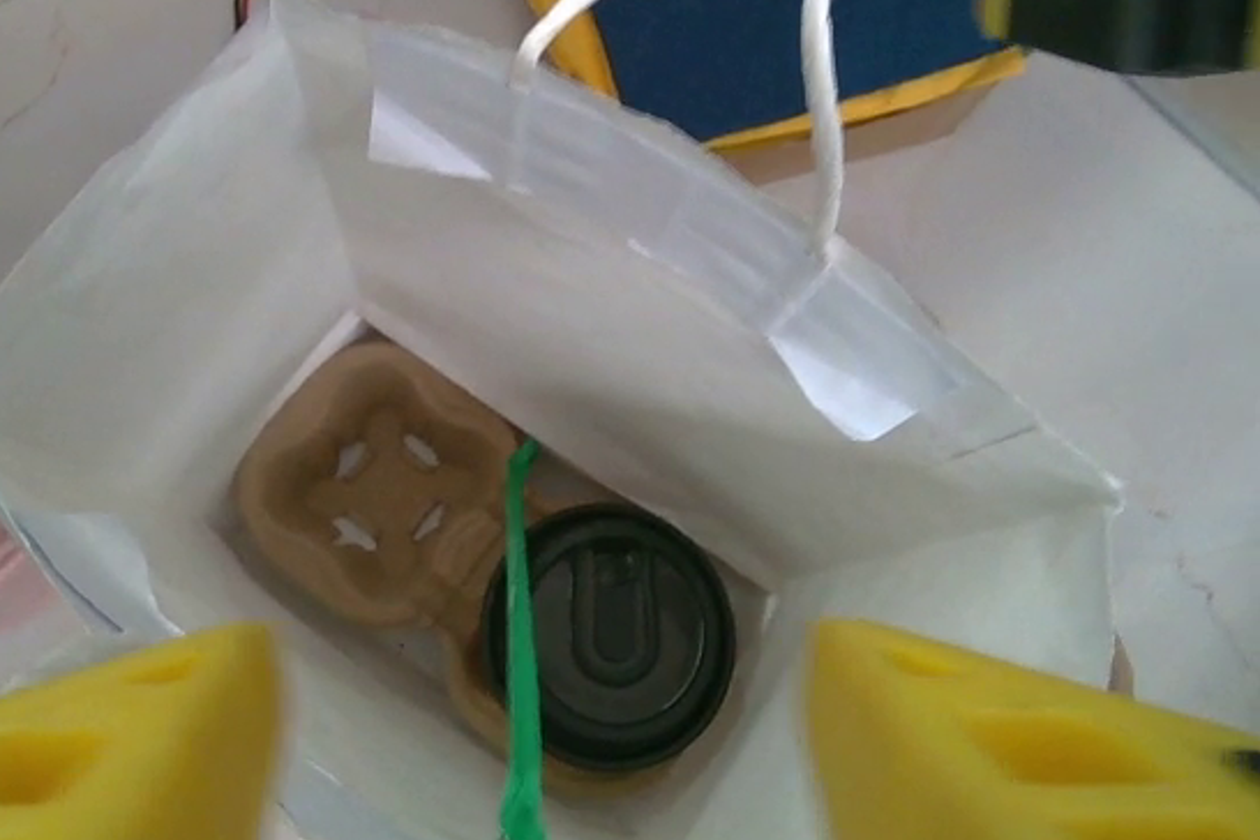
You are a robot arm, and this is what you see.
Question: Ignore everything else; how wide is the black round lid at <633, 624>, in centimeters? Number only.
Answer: 6.8

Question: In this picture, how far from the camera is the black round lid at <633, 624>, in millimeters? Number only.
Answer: 306

